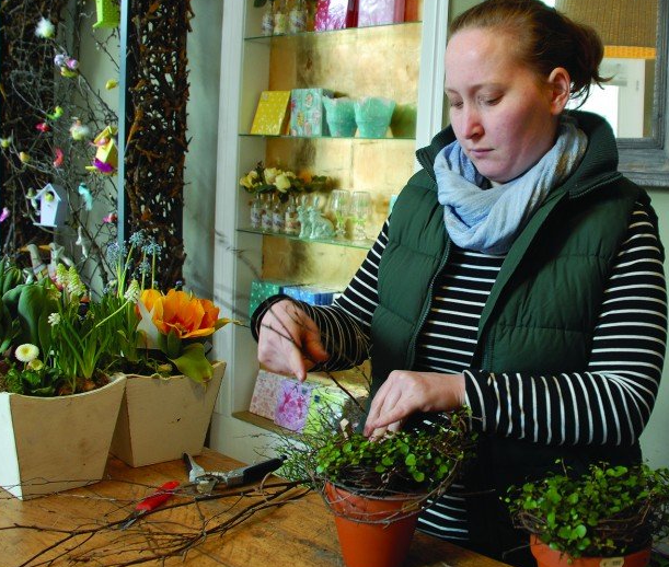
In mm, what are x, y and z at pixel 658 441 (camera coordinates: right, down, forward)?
(924, 451, 2414)

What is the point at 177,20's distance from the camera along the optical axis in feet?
10.8

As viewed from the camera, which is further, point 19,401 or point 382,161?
point 382,161

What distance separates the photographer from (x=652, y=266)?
135 cm

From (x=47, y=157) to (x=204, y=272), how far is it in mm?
942

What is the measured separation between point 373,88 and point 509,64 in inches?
74.9

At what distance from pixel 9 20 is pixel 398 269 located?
3112 millimetres

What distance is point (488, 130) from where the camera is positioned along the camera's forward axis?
1.40 m

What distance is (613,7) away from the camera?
95.3 inches

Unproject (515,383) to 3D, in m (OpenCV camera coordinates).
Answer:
(0.26, 0.15, 1.24)

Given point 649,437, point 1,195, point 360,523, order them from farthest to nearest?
point 1,195 → point 649,437 → point 360,523

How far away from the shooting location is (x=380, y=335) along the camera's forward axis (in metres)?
1.58

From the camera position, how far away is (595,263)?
1.35 m

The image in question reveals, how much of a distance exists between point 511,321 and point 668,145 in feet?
3.97

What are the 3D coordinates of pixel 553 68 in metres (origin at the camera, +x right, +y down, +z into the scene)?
(0.37, -0.36, 1.42)

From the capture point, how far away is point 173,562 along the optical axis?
1090mm

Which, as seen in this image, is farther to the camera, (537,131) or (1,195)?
(1,195)

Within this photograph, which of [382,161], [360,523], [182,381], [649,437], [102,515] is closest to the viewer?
[360,523]

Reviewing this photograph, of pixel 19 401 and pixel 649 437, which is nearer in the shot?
pixel 19 401

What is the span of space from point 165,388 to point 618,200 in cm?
81

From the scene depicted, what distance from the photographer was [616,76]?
244 centimetres

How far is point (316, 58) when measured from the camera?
136 inches

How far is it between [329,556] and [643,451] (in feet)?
5.35
